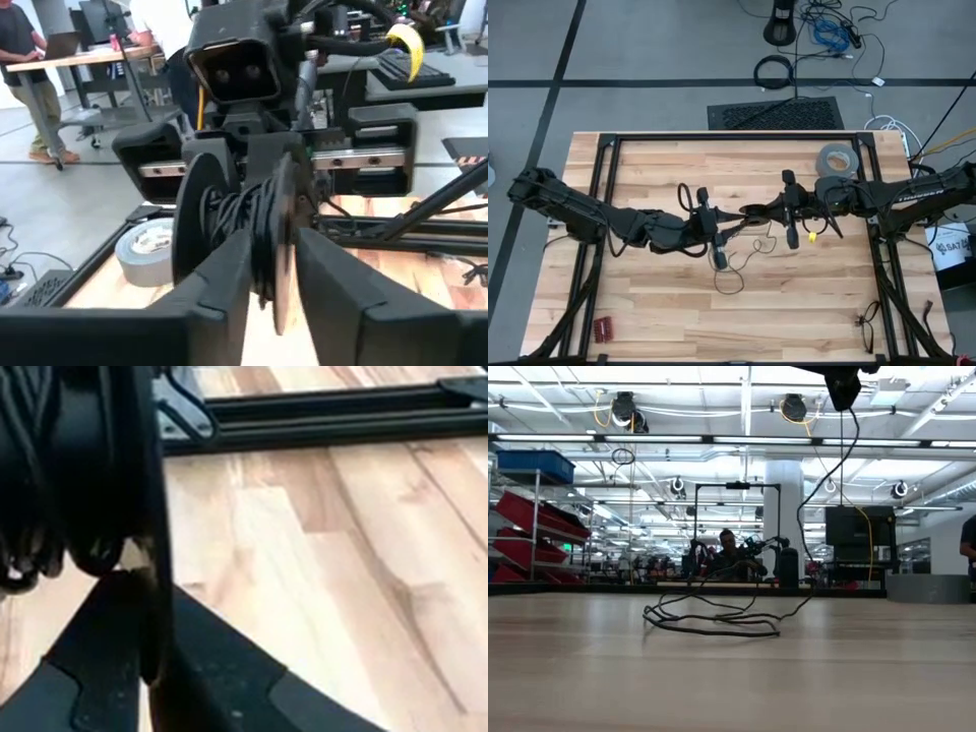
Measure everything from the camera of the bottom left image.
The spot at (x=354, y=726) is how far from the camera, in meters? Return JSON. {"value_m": 0.069}
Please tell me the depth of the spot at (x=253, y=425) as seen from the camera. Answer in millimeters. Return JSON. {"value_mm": 662}
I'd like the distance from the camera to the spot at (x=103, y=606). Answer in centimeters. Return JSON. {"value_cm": 9.1}
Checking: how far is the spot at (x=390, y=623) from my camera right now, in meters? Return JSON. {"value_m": 0.504}
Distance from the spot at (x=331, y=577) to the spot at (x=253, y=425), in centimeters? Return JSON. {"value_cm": 19.6}
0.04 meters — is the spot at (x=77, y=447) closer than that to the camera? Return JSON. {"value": false}
